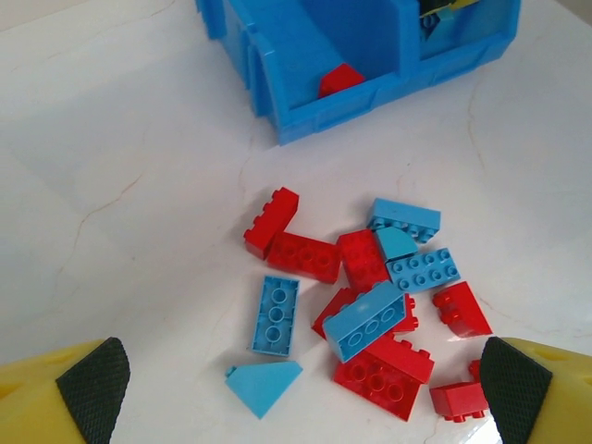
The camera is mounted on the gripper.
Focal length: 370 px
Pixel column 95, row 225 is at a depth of 14 inches.
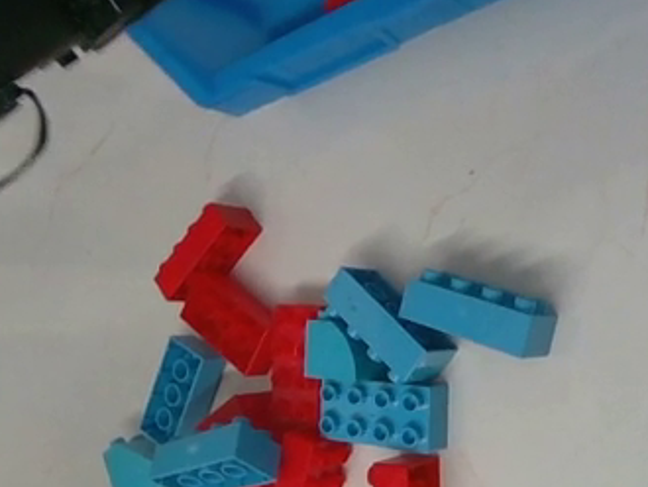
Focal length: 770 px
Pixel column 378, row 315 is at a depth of 14 inches.
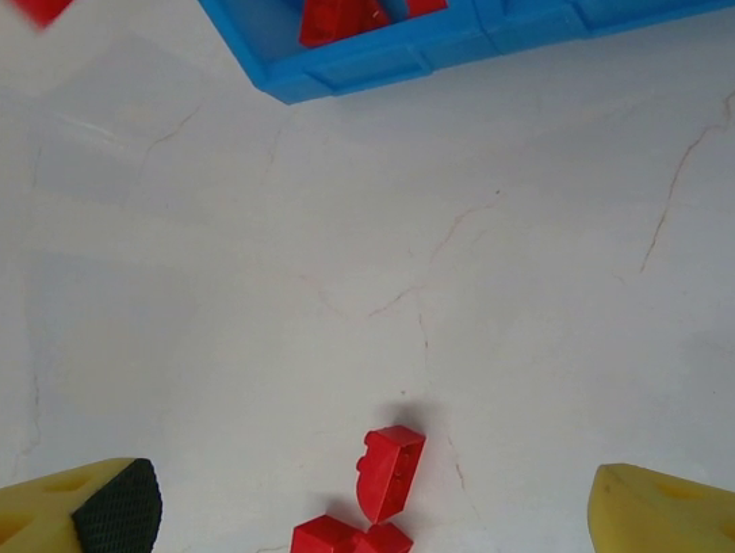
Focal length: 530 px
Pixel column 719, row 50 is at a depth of 10 inches.
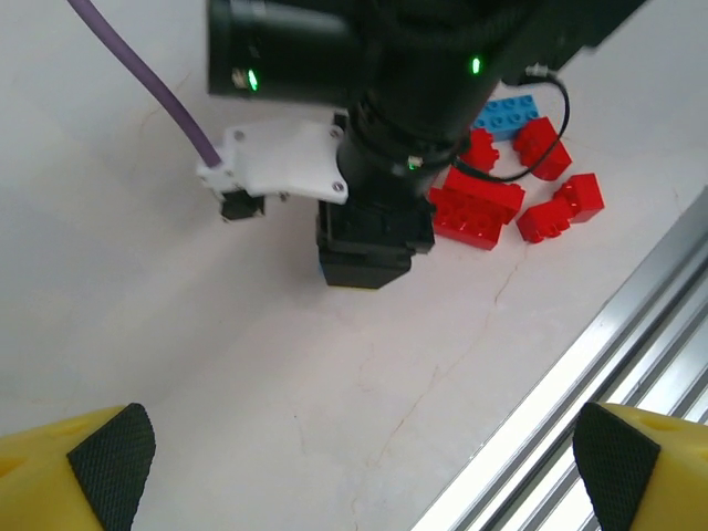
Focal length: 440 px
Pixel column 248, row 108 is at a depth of 16 inches.
